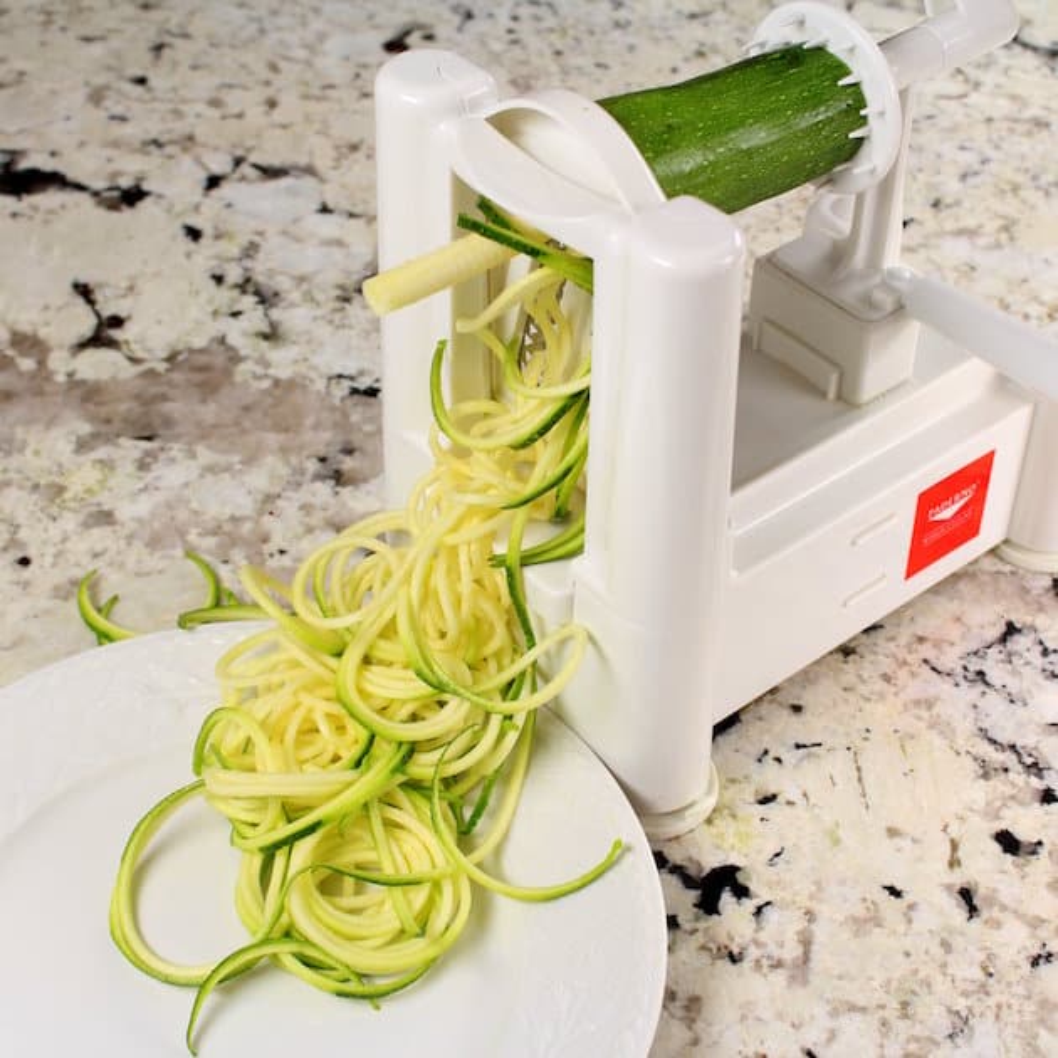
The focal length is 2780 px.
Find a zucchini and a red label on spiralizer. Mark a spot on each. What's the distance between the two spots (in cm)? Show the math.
Zucchini: at (748, 125), depth ~ 86.0 cm
Red label on spiralizer: at (949, 514), depth ~ 98.0 cm
Gap across the image ~ 14.5 cm
Depth gap = 98.0 - 86.0 = 12.0 cm
Total distance = sqrt(gap across the image**2 + depth gap**2) = sqrt(14.5**2 + 12.0**2) = 18.8 cm
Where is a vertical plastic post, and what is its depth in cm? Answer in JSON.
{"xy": [659, 506], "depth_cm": 83.2}
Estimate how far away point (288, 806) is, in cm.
87.7
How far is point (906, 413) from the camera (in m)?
0.964
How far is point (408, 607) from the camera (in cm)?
88.1
